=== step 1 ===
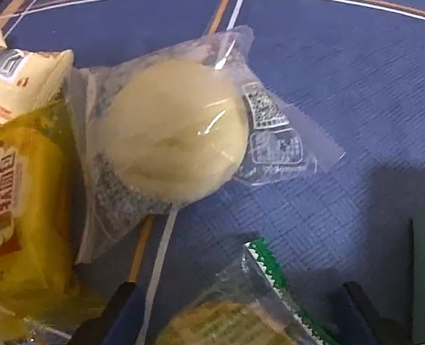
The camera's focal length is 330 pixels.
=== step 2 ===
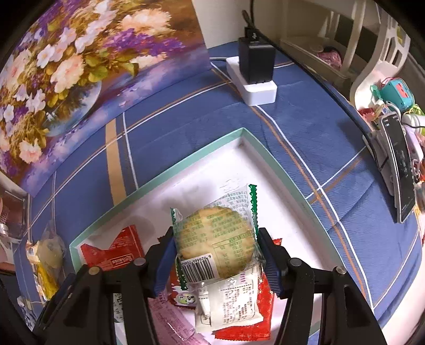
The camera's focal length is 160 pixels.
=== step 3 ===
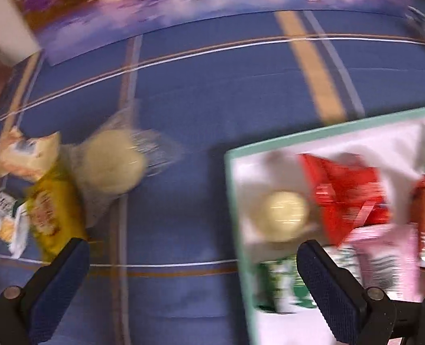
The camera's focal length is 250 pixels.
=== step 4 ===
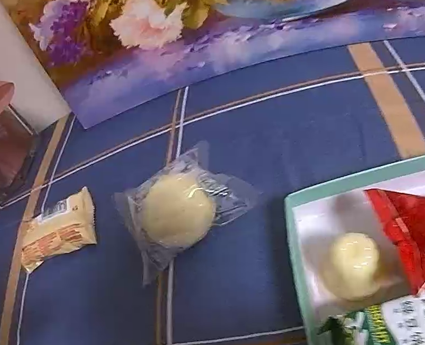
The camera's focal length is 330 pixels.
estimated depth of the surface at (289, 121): 0.293 meters
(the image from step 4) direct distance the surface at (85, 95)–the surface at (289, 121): 0.271 meters
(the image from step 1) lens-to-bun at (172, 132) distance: 0.114 meters
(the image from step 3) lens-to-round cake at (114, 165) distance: 0.193 meters
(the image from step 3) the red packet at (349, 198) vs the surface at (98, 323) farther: the surface at (98, 323)
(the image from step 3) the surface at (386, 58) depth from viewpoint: 0.228 meters
